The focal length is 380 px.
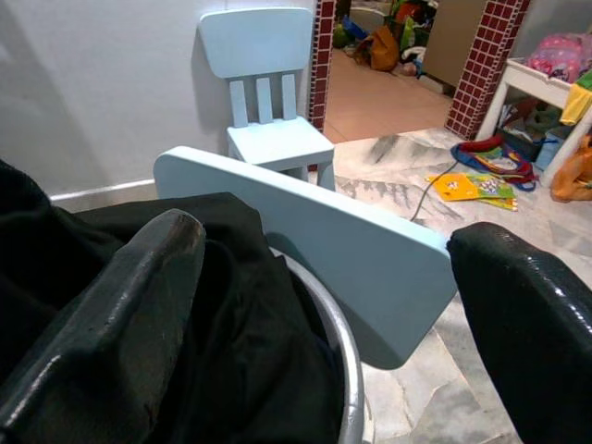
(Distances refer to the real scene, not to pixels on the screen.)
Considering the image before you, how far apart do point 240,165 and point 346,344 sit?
0.709 feet

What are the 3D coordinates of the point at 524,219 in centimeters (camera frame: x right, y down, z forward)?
(78.3, 0.2, 127.8)

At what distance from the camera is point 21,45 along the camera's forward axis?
92.1cm

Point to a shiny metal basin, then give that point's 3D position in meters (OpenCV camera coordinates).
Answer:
[347, 371], at (0.038, 0.112, 0.276)

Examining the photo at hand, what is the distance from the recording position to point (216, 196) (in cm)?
33.9

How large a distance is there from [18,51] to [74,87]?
134 millimetres

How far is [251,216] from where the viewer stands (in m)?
0.34

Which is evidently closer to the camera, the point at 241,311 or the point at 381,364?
the point at 241,311

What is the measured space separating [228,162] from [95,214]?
6.75 inches

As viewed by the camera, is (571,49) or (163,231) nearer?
(163,231)

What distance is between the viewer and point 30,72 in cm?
95.7

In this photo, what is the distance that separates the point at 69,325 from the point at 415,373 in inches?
36.78

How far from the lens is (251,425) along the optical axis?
0.20 metres

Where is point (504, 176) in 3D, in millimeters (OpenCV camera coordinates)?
(809, -167, 1450)

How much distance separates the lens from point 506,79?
151.9cm

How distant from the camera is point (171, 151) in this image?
1.419 feet

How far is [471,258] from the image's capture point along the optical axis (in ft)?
0.29

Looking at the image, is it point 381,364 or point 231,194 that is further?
point 381,364
